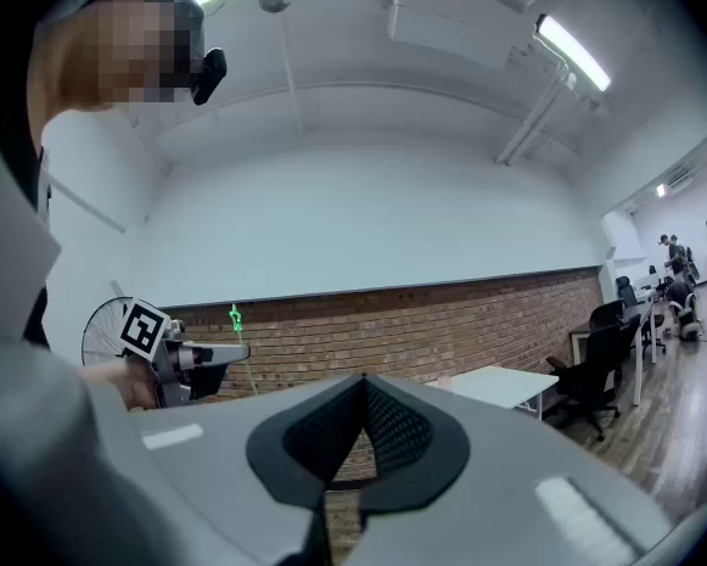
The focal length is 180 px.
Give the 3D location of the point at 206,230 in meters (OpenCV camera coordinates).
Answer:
(-1.185, -0.420, 1.244)

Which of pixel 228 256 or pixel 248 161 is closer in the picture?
pixel 228 256

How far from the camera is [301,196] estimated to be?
1309mm

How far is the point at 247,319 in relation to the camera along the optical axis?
1218 millimetres

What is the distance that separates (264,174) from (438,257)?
5.125 feet

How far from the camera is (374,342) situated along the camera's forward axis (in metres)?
1.183

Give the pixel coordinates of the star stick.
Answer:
[236,324]

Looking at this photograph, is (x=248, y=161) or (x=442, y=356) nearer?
(x=442, y=356)

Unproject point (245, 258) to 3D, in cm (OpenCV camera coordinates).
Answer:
(-75.4, -17.0, 118.4)

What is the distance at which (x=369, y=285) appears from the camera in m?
1.143

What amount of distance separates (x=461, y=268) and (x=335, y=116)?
1.814 meters

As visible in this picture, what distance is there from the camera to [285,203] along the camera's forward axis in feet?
4.243

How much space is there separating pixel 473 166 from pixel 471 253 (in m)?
1.074

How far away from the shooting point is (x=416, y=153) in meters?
1.470

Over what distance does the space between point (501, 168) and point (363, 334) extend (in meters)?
2.310

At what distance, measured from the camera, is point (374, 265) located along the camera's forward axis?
117.7cm

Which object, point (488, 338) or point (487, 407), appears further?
point (488, 338)

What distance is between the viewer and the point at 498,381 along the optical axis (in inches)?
31.75
